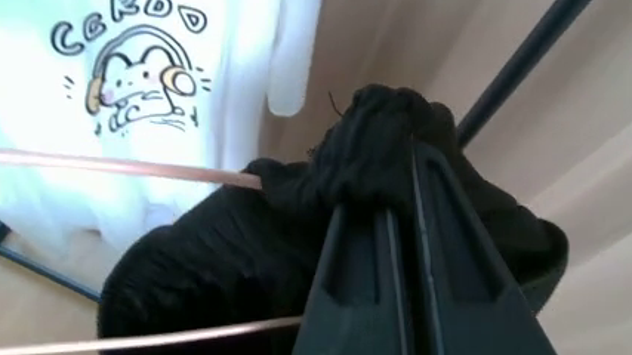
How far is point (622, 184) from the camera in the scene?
2.143ft

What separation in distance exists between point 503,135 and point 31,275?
1.10m

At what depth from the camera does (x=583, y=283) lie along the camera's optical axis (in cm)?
86.9

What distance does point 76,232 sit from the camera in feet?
2.89

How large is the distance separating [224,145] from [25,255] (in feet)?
2.40

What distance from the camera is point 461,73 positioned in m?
0.63

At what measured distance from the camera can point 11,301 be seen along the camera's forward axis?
1143mm

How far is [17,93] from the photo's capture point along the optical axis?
0.54m

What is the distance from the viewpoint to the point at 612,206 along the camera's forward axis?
27.30 inches

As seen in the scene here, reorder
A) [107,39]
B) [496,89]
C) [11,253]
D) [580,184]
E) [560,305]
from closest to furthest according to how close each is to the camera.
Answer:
[496,89] → [107,39] → [580,184] → [560,305] → [11,253]

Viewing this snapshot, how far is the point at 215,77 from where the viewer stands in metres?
0.63

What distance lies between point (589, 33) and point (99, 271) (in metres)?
1.16

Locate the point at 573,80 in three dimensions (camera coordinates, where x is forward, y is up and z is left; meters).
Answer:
(0.581, 0.124, -0.327)

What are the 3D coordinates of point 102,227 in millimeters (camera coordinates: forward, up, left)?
(868, -85, 369)

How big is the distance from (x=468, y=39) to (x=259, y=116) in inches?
12.97

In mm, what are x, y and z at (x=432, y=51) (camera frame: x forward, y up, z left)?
(641, 173, -159)

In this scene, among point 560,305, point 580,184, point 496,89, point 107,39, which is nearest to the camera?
point 496,89

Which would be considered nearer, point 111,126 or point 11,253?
point 111,126

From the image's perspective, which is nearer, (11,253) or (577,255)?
(577,255)

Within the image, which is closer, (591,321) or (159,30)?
(159,30)

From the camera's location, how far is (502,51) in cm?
57.4

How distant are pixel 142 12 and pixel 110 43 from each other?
1.98 inches

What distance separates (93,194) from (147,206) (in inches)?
4.95
